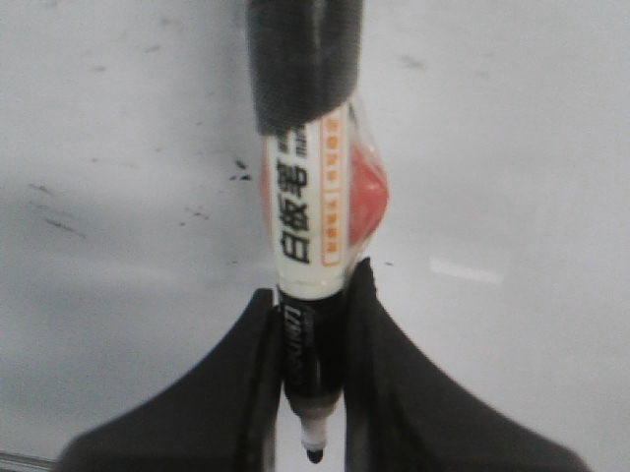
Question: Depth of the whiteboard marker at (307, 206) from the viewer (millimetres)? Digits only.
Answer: 89

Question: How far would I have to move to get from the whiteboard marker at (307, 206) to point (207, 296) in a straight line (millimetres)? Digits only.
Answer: 89

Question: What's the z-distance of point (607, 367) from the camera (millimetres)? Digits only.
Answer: 169

